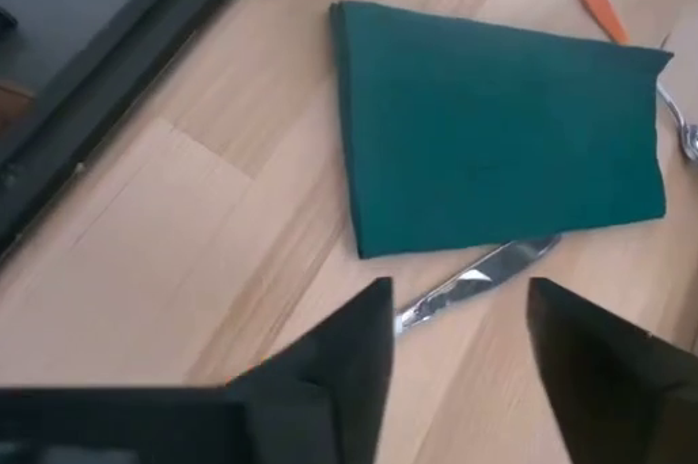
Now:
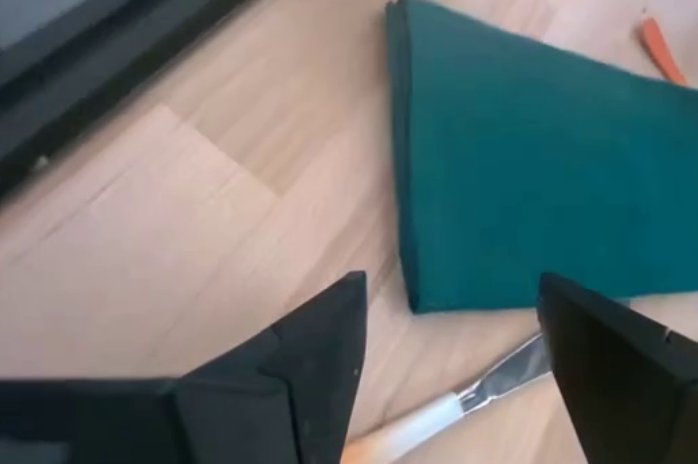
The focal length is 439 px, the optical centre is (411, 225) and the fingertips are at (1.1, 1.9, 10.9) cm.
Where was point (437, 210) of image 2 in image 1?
[378, 181]
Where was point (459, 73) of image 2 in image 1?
[395, 64]
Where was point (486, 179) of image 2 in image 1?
[423, 150]
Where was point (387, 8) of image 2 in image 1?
[331, 12]
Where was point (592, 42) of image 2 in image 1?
[531, 7]
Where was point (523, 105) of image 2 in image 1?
[456, 80]
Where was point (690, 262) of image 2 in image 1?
[612, 201]
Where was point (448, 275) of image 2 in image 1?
[391, 230]
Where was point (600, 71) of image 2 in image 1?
[534, 37]
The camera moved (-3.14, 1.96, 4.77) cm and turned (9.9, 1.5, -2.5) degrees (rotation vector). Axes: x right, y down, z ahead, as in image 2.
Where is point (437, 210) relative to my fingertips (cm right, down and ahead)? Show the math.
Same point in image 1: (378, 181)
Lens distortion: small
With the camera's turn undone = (378, 181) rotated by (-9.9, -1.5, 2.5) degrees = (367, 255)
Parallax in x = 367 - 437 = -70 px
Pixels from centre = 367 - 411 = -44 px
Depth = (focal length * move right - pixels from centre * move ahead) / parallax = (439 * (-3.14) - (-44) * 4.77) / (-70) = (-1378.46 - (-209.88)) / (-70) = -1168.58 / (-70) = 16.7 cm
Right of the camera = (x - centre x) * depth / focal length = (437 - 411) * 16.7 / 439 = 1.0 cm
Down from the camera = (y - centre y) * depth / focal length = (210 - 225) * 16.7 / 439 = -0.6 cm
From the fingertips = (right, down, depth) - fingertips = (1.0, -0.6, 16.7) - (1.1, 1.9, 10.9) = (-0.1, -2.5, 5.8) cm
Is that point where the fingertips would close? no
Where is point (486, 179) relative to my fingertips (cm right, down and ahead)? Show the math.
Same point in image 1: (423, 150)
Lens distortion: small
With the camera's turn undone = (423, 150) rotated by (-9.9, -1.5, 2.5) degrees = (413, 227)
Parallax in x = 413 - 486 = -73 px
Pixels from centre = 413 - 411 = 2 px
Depth = (focal length * move right - pixels from centre * move ahead) / parallax = (439 * (-3.14) - 2 * 4.77) / (-73) = (-1378.46 - 9.54) / (-73) = -1388 / (-73) = 19.0 cm
Right of the camera = (x - centre x) * depth / focal length = (486 - 411) * 19.0 / 439 = 3.2 cm
Down from the camera = (y - centre y) * depth / focal length = (179 - 225) * 19.0 / 439 = -2.0 cm
From the fingertips = (right, down, depth) - fingertips = (3.2, -2.0, 19.0) - (1.1, 1.9, 10.9) = (2.1, -3.9, 8.1) cm
Is that point where the fingertips would close? no
